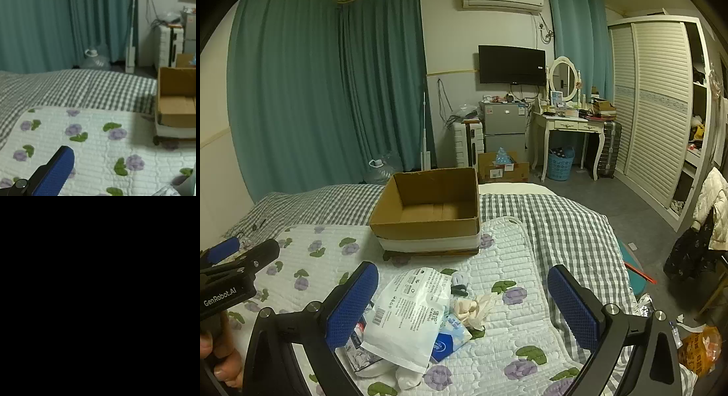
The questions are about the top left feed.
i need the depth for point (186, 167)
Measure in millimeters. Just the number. 331
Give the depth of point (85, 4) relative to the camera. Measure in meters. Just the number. 2.020
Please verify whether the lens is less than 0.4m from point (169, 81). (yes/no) no
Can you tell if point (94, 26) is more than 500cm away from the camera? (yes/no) no
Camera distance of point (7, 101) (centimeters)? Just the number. 63.0
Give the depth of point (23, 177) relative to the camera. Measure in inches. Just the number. 13.8
